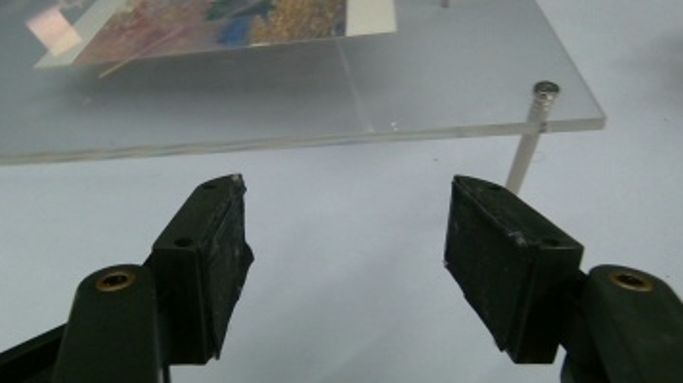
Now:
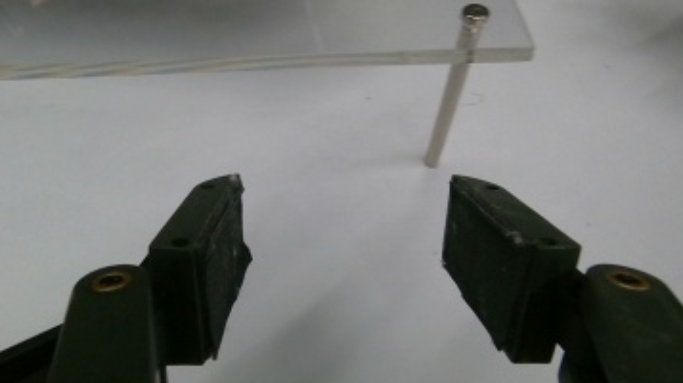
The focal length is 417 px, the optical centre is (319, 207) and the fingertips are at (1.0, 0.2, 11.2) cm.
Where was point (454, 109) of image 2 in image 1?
[525, 169]
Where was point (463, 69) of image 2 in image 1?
[535, 138]
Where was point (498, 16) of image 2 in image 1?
[567, 91]
